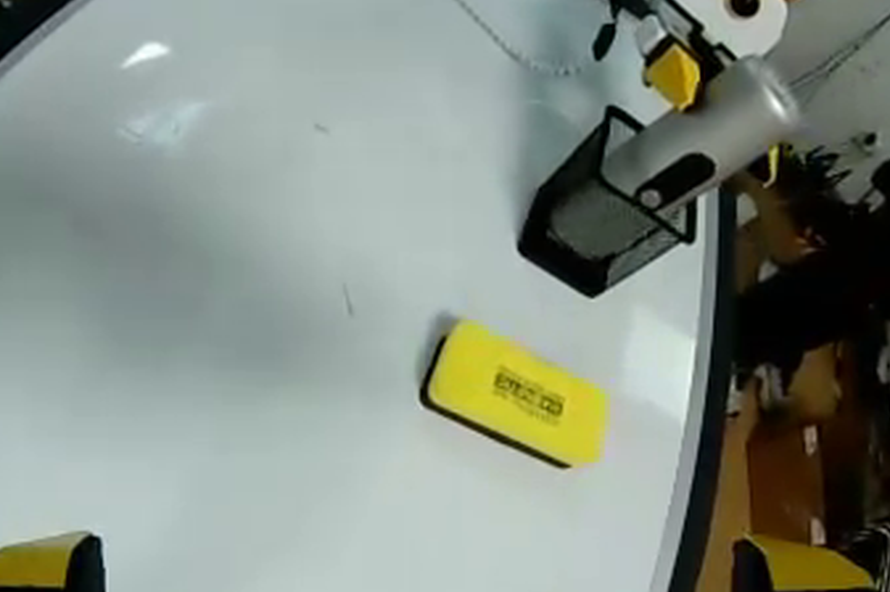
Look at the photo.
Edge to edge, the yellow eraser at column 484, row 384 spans 2 inches.
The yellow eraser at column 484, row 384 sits 12 inches from the camera.
